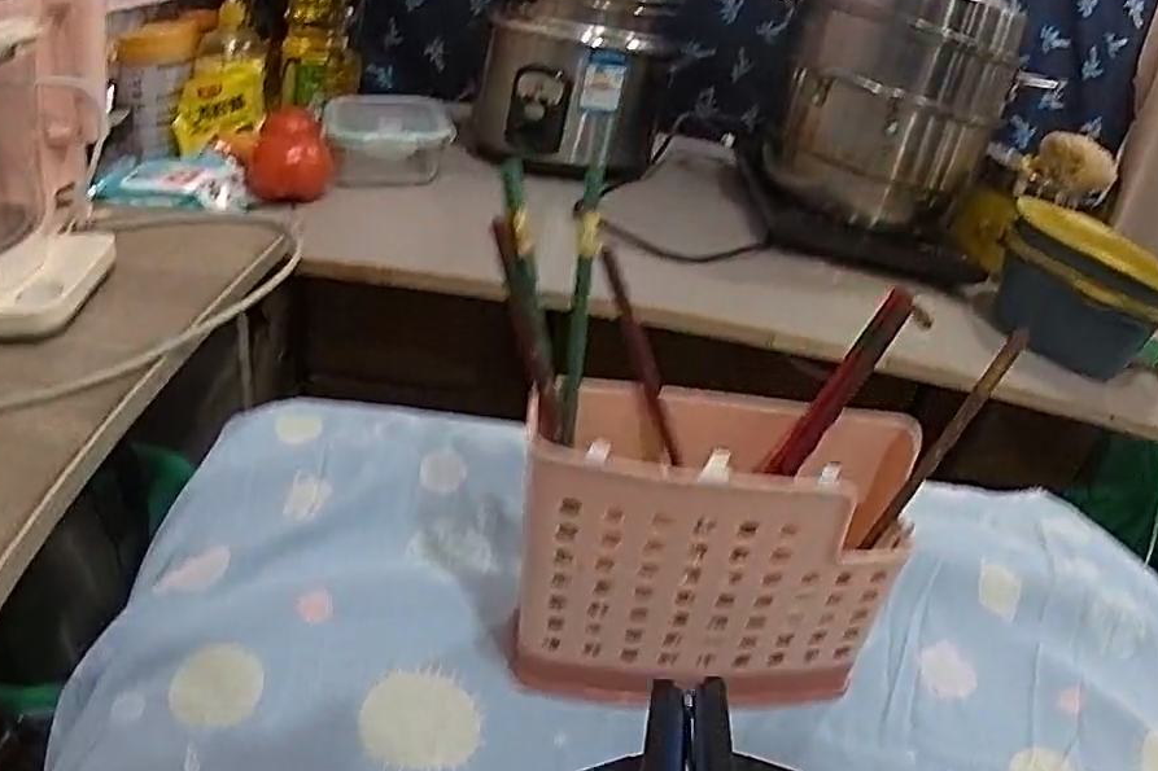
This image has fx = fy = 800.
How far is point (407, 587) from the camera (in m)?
0.422
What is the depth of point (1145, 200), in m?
1.031
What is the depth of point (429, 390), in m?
0.859
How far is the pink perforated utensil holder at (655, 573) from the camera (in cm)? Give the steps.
True size ≈ 17.6 cm
Opposite edges: (524, 532), (899, 570)
Apparent size = √((899 - 524)² + (570 - 532)²) = 377 px
Distance = focal length · true size / apparent size = 800 · 17.6 / 377 = 37.3 cm
